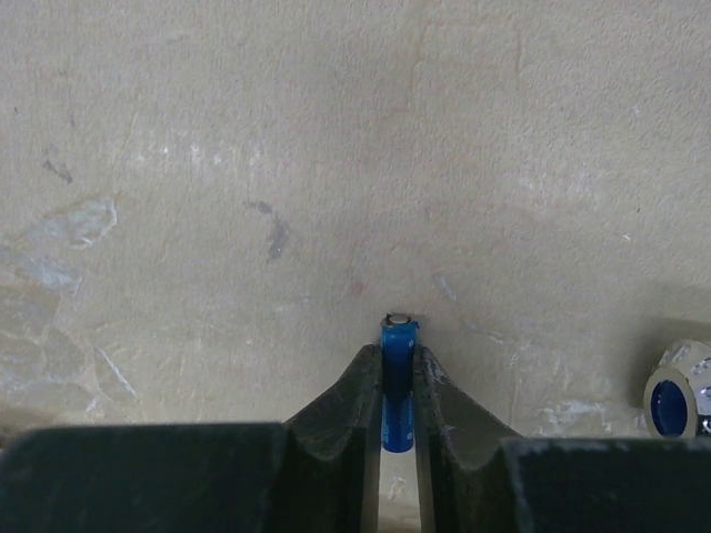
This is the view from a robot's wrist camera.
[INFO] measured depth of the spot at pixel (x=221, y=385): 165 millimetres
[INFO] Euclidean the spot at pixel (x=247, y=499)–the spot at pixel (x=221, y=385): 140 millimetres
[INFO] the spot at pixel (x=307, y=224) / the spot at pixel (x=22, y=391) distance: 119 millimetres
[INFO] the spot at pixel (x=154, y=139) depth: 151 millimetres
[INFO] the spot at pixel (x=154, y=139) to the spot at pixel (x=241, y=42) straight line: 39 millimetres
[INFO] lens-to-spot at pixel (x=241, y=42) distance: 140 millimetres
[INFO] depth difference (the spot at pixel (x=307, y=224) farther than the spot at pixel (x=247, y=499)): 117 millimetres
